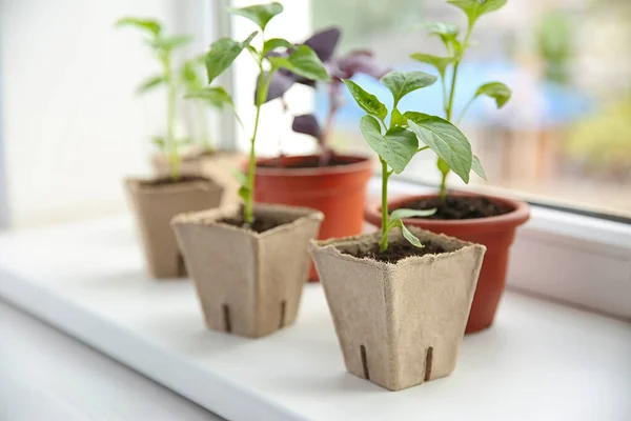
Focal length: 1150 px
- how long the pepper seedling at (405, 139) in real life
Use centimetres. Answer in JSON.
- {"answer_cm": 10.6}
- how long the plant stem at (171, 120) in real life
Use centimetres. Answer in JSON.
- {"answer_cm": 11.0}
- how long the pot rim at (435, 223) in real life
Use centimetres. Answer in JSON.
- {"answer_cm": 11.5}
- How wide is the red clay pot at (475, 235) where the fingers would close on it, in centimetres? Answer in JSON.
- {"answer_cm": 9.5}
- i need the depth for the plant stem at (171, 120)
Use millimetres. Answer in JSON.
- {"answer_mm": 1012}
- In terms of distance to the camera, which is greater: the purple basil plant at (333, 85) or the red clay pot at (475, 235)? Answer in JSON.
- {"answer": "purple basil plant"}
